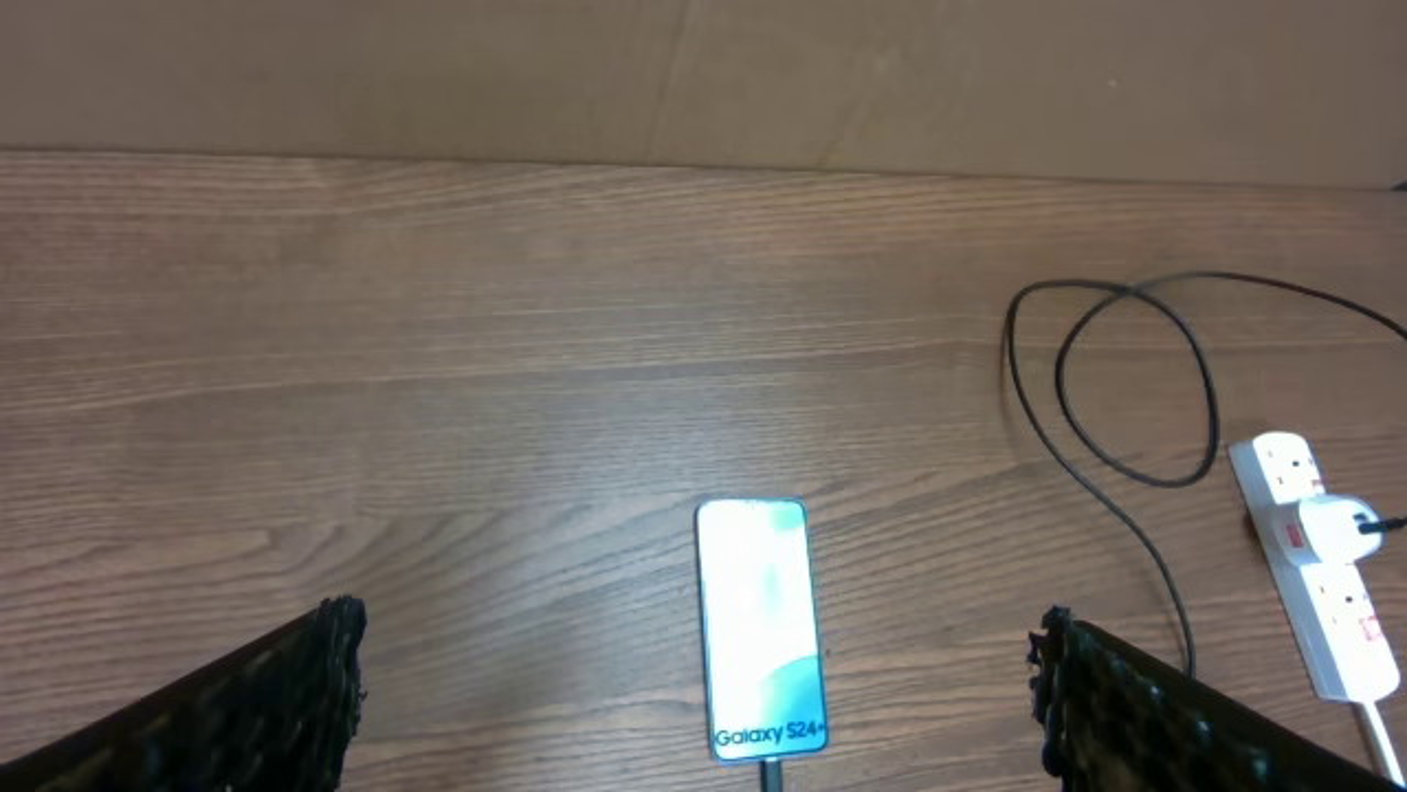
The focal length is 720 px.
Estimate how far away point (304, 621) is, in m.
0.087
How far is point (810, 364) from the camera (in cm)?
53.2
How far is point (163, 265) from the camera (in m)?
0.447
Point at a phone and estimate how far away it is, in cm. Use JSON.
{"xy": [755, 557], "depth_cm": 47.0}
